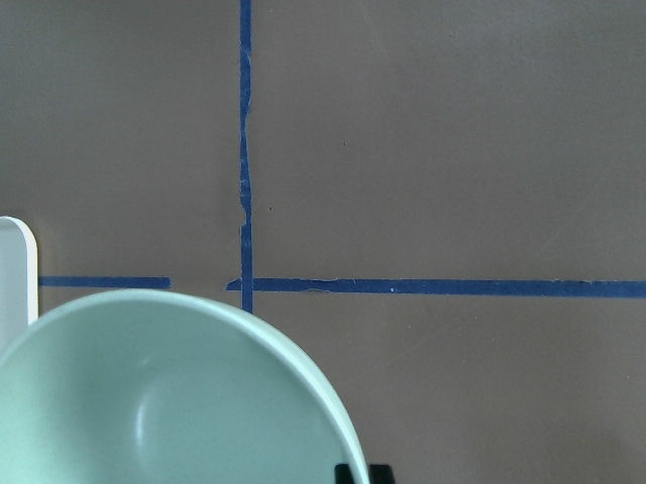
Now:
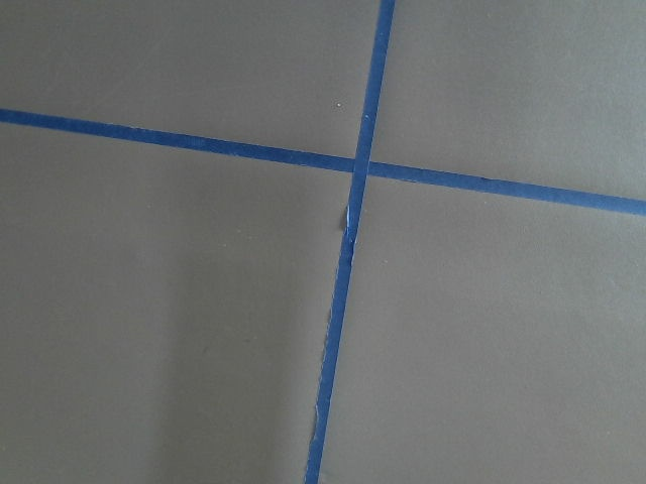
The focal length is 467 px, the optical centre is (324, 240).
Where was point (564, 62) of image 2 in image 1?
out of view
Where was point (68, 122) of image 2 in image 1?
[498, 285]
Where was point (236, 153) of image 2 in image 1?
out of view
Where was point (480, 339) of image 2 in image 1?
out of view
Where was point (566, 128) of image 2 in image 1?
out of view
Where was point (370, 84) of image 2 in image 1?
out of view
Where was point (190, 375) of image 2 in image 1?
out of view
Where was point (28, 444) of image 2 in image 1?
out of view
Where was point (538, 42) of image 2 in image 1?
out of view
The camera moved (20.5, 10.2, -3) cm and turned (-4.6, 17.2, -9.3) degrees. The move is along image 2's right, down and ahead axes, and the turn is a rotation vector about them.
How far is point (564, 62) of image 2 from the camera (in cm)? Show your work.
In image 1: out of view, so can't triangulate
Estimated depth ≈ 32.4 cm
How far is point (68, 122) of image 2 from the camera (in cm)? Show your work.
In image 1: (498, 285)
Lens distortion: small
Corrected for the turn = (498, 285) rotated by (4.6, -17.2, 9.3) degrees = (345, 260)
Parallax in x = 345 − 68 = 277 px
Pixels from centre = 345 − 324 = 21 px
Depth = (focal length × move right − pixels from centre × move ahead) ÷ parallax = (467 × 20.5 − 21 × (-3)) ÷ 277 = (9573.5 − (-63)) ÷ 277 = 9636.5 ÷ 277 = 34.8 cm
